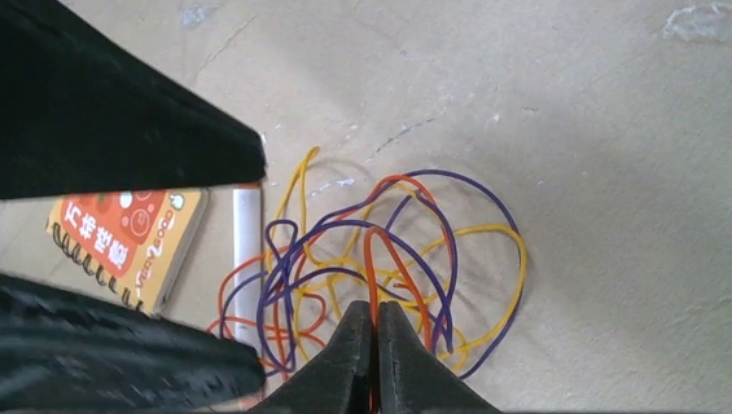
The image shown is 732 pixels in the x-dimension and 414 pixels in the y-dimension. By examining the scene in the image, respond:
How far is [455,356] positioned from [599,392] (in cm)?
5.7

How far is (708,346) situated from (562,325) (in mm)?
49

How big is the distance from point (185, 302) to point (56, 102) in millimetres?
194

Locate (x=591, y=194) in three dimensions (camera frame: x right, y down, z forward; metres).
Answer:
(0.084, -0.004, 0.207)

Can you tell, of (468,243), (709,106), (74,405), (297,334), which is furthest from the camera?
(297,334)

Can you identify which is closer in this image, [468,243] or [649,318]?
[649,318]

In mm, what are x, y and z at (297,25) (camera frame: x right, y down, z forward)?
(-33, -87, 280)

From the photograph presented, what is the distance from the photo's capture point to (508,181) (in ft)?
0.73

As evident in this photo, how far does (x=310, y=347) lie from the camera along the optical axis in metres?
0.26

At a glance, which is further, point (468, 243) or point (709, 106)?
point (468, 243)

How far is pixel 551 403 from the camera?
208 mm

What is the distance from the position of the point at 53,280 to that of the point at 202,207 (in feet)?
0.47

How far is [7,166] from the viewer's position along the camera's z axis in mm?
139

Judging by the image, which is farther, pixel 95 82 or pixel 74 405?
pixel 95 82

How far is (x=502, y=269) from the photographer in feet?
0.73

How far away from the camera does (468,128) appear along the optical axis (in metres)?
0.23

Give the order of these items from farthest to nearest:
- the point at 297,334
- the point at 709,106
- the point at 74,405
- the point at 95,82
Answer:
the point at 297,334, the point at 709,106, the point at 95,82, the point at 74,405

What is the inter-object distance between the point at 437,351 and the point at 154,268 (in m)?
0.16

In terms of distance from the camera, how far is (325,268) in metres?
0.26

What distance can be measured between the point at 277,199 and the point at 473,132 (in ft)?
0.34

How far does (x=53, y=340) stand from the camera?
84 mm

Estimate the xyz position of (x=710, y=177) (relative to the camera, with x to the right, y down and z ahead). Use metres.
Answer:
(0.117, -0.010, 0.189)

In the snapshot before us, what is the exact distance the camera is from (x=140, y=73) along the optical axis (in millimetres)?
128
